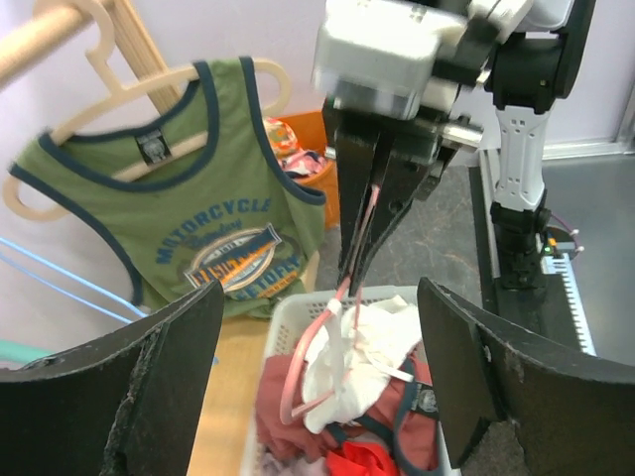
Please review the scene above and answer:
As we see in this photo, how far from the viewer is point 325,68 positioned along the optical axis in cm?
13.8

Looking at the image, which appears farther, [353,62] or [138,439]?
[353,62]

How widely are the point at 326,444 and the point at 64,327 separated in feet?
1.739

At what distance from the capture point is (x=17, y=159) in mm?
495

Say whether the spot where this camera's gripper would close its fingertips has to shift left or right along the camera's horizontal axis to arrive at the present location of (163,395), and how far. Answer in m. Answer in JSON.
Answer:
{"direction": "left", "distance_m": 0.038}

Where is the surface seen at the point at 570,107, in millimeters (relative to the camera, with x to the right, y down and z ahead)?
(531, -284, 828)

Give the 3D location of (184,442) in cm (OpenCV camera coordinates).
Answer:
(-3.9, 5.7, 10.9)

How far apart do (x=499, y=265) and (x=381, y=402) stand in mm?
372

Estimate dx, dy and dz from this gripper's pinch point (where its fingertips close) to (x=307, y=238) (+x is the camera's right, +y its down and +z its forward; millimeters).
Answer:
(-28, -20, 572)

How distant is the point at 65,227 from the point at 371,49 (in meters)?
0.766

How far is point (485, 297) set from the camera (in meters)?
0.694

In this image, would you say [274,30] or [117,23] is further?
[274,30]

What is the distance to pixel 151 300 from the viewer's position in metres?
0.674

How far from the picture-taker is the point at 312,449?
0.489 meters

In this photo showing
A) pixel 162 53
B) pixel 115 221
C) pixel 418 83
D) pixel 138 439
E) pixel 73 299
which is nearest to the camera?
pixel 138 439

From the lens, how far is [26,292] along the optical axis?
0.645 metres

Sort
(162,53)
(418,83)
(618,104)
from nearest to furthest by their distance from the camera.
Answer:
(418,83) < (618,104) < (162,53)

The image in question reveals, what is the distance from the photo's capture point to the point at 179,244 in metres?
0.656

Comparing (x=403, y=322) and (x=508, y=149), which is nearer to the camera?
(x=508, y=149)

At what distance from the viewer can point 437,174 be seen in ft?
0.774

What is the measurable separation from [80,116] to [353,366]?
1.574 ft

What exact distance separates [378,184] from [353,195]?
0.050 ft

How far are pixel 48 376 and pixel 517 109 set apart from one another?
0.541 metres

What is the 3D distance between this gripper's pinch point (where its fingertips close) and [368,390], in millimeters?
405

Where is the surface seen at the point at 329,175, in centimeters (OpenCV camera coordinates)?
(1.3, -13.2, 80.2)

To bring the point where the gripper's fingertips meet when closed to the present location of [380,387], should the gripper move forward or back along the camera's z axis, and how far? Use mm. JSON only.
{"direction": "forward", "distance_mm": 353}

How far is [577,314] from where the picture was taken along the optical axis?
622 mm
